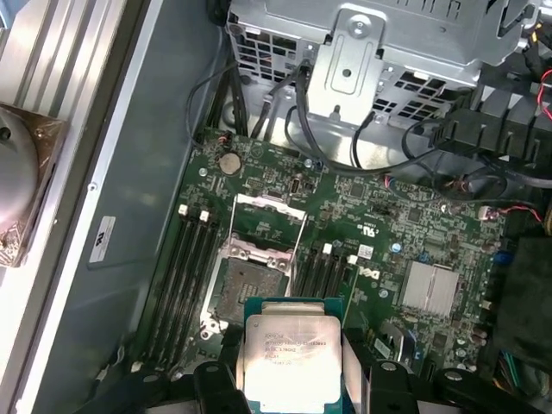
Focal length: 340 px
1. the cpu cover at <266, 203> vs the spot at pixel <283, 377>, which is further away
the cpu cover at <266, 203>
2. What distance separates the motherboard at <387, 233> from the cpu cover at <266, 203>? Roughly is fine.
117 mm
3. Depth ordering question: the spot at pixel <470, 108> in front of the motherboard at <387, 233> relative to the camera? (yes/no)
yes
4. Tell me if the spot at pixel <197, 297> is beyond 590 mm from the camera. (yes/no)
no
5. What's the distance to the spot at pixel <502, 94> from the camera position? Roughly is fine.
246 mm
6. How far does the camera sit from the spot at pixel <518, 385>? Roughly is fine.
274 mm
7. How far apart, point to point, are the spot at pixel <197, 297> and the spot at pixel <470, 108>? Roughly is fine.
275 mm
